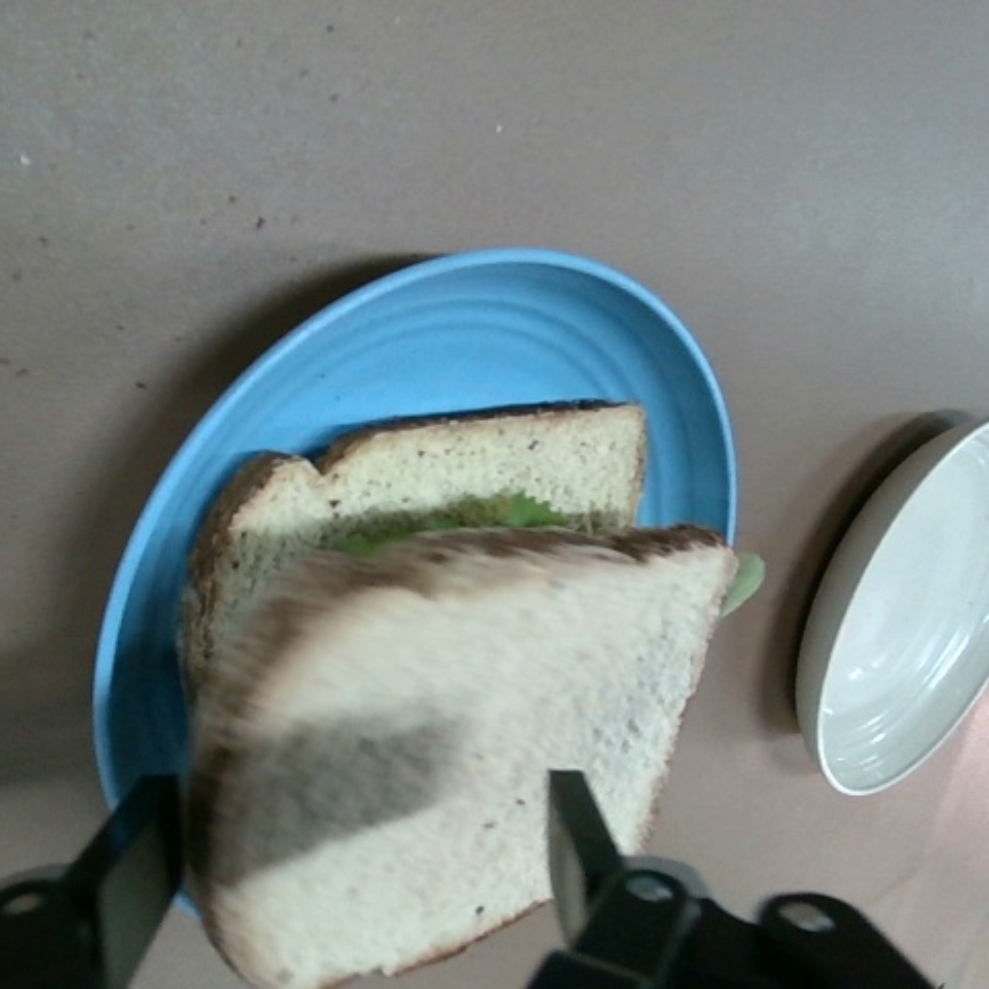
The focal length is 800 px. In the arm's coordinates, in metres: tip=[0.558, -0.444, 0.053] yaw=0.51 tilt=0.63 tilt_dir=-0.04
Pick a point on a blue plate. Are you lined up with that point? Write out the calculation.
Blue plate: at (485, 328)
Going straight down, the gripper lands at: (366, 805)
Gap right in the image: about 0.067 m
Gap up in the image: about 0.081 m
Image right, in the arm's axes = (cos(yaw), sin(yaw)) = (cos(0.51), sin(0.51)) = (0.873, 0.488)
Image up, in the arm's axes = (-sin(yaw), cos(yaw)) = (-0.488, 0.873)
Move = gap right * image right + gap up * image up = 0.067 * (0.873, 0.488) + 0.081 * (-0.488, 0.873) = (0.019, 0.103) m
New position = tip + move = (0.558, -0.444) + (0.019, 0.103) = (0.577, -0.341) m
Distance to move = sqrt(0.019^2 + 0.103^2) = 0.105 m
Lined up (within 0.02 m)? 0.105 >= 0.02, so no
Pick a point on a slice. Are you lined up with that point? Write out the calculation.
Slice: at (390, 711)
Going straight down, the gripper lands at: (366, 805)
Gap right in the image: about 0.006 m
Gap up in the image: about 0.022 m
Image right, in the arm's axes = (cos(yaw), sin(yaw)) = (cos(0.51), sin(0.51)) = (0.873, 0.488)
Image up, in the arm's axes = (-sin(yaw), cos(yaw)) = (-0.488, 0.873)
Move = gap right * image right + gap up * image up = 0.006 * (0.873, 0.488) + 0.022 * (-0.488, 0.873) = (-0.005, 0.022) m
New position = tip + move = (0.558, -0.444) + (-0.005, 0.022) = (0.553, -0.422) m
Distance to move = sqrt((-0.005)^2 + 0.022^2) = 0.023 m
Lined up (within 0.02 m)? 0.023 >= 0.02, so no
